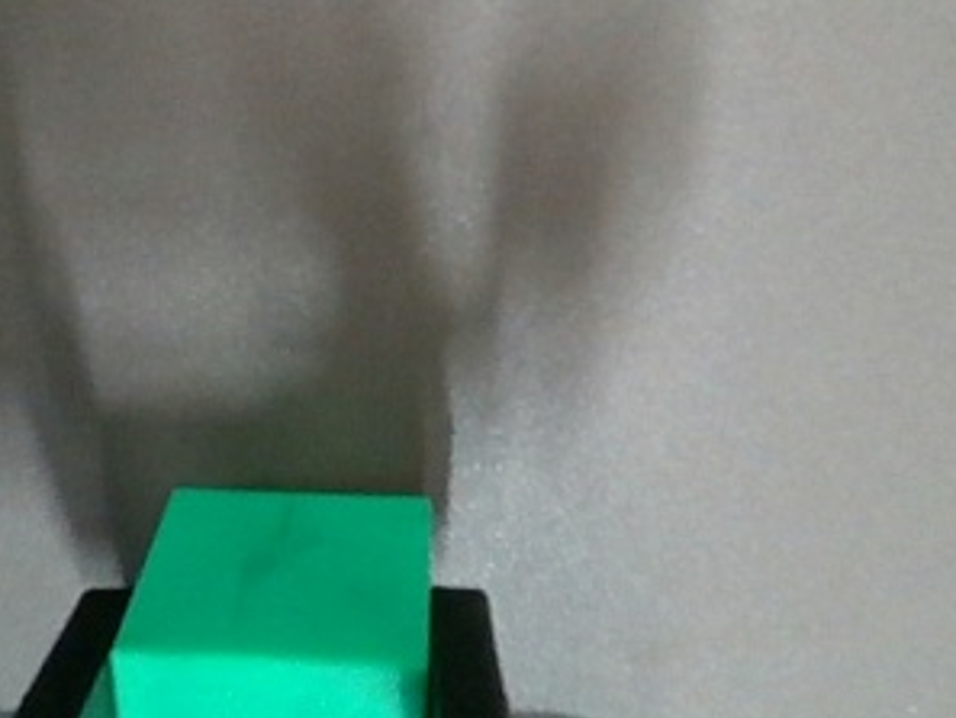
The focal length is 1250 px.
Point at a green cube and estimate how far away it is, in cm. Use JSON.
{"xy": [275, 632], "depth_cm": 13.5}
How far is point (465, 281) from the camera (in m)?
0.159
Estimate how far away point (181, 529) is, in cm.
15.4
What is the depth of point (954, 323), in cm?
16.1
